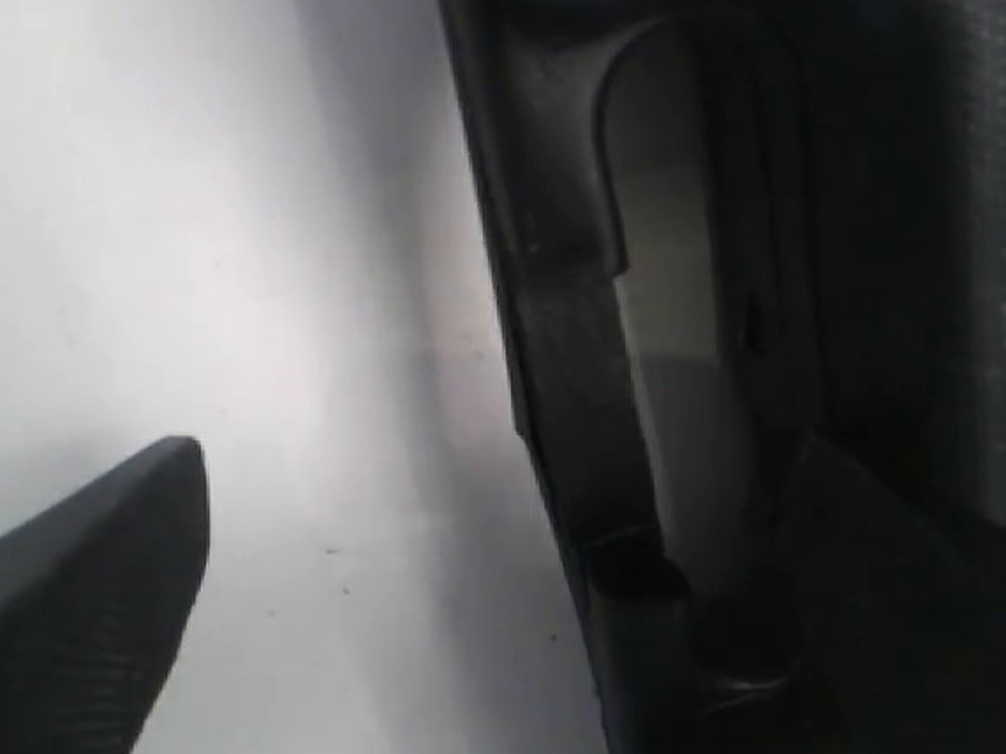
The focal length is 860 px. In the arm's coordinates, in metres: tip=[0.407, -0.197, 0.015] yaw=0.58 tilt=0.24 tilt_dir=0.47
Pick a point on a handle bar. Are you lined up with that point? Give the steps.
Handle bar: at (555, 340)
Spot straight below the gripper: (460, 407)
Gap right in the picture ≈ 0.006 m
Gap up in the picture ≈ 0.027 m
Picture right, in the arm's axes = (cos(yaw), sin(yaw)) = (cos(0.58), sin(0.58)) = (0.836, 0.548)
Picture up, in the arm's axes = (-sin(yaw), cos(yaw)) = (-0.548, 0.836)
Move = gap right * picture right + gap up * picture up = 0.006 * (0.836, 0.548) + 0.027 * (-0.548, 0.836) = (-0.010, 0.026) m
New position = tip + move = (0.407, -0.197) + (-0.010, 0.026) = (0.397, -0.171) m
Length of the move = sqrt((-0.010)^2 + 0.026^2) = 0.028 m
Lined up (within 0.02 m)? 0.028 >= 0.02, so no
